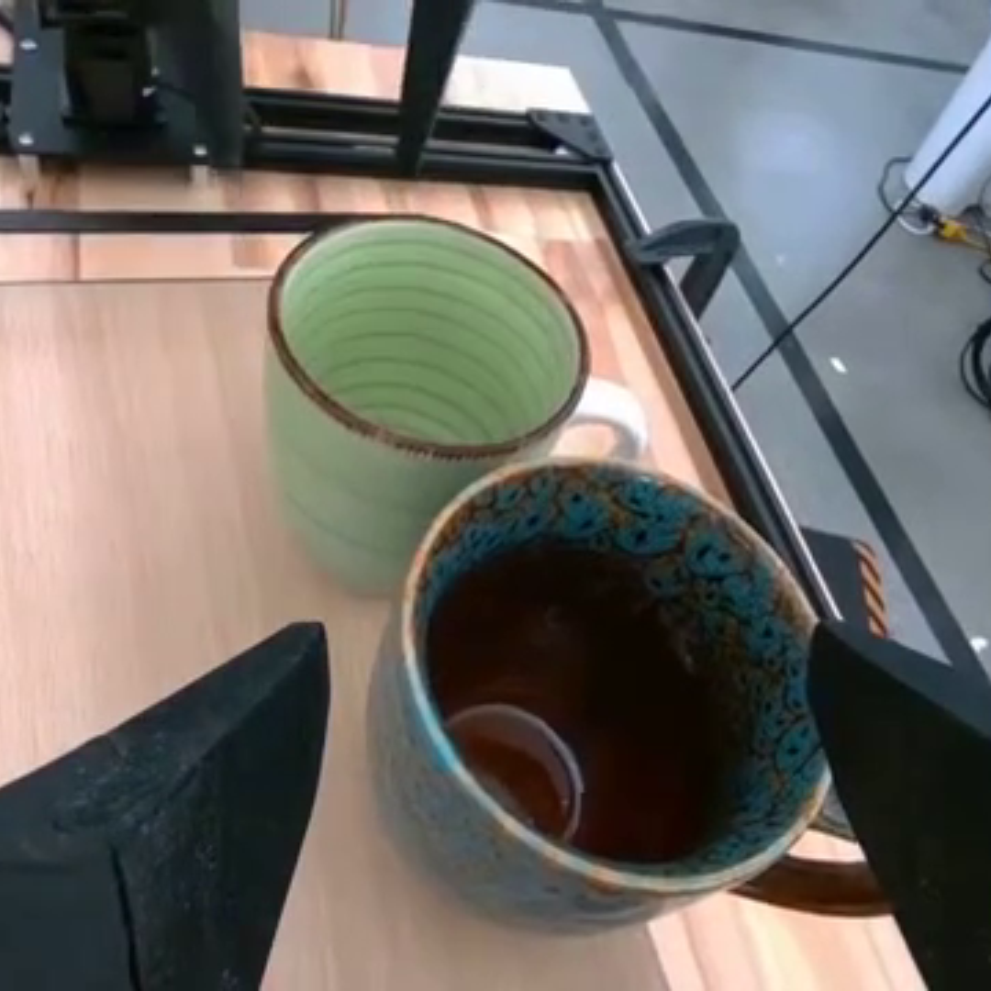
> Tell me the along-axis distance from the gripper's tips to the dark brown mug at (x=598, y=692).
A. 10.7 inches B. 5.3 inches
B.
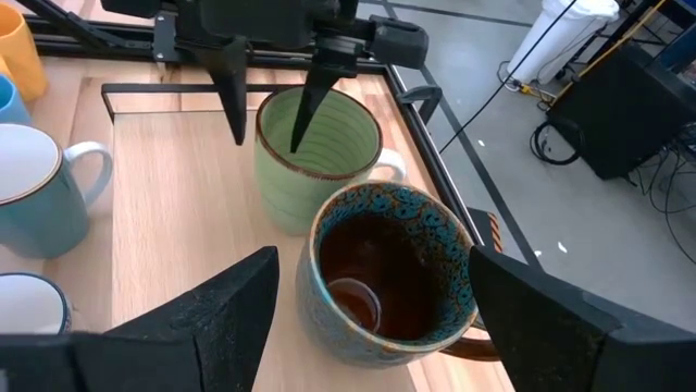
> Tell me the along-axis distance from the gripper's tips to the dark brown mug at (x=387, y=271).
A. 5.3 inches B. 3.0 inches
A.
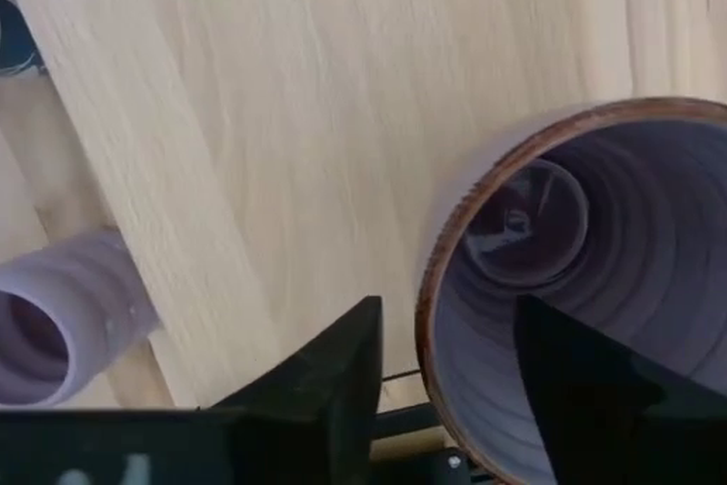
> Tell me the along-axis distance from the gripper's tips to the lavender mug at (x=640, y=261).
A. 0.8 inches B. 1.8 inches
B.
